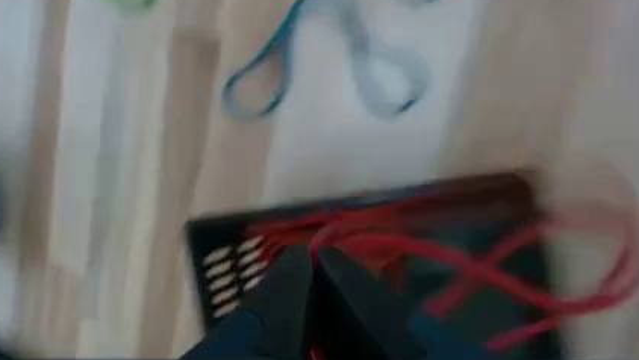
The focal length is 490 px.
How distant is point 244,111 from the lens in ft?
0.905

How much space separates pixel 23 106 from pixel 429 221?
1.032 feet

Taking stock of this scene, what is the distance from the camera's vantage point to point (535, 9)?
0.703 feet

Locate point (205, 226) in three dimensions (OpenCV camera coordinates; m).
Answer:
(-0.055, 0.022, 0.230)

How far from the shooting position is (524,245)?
22.2 centimetres

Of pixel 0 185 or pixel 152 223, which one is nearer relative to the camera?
pixel 152 223

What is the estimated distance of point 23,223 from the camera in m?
0.369

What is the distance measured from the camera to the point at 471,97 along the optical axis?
0.747 feet

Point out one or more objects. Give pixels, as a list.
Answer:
- small black mesh bin (238,257)

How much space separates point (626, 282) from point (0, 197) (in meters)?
0.421

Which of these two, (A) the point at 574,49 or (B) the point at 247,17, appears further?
(B) the point at 247,17

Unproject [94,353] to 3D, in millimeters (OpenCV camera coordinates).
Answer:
(-168, 130, 350)

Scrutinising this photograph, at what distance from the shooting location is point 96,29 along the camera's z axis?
0.316 metres

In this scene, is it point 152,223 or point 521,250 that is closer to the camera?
point 521,250

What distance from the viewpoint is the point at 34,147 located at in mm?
354

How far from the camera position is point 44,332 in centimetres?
37.2

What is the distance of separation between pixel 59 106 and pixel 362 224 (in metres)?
0.251

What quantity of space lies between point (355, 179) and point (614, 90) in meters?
0.116
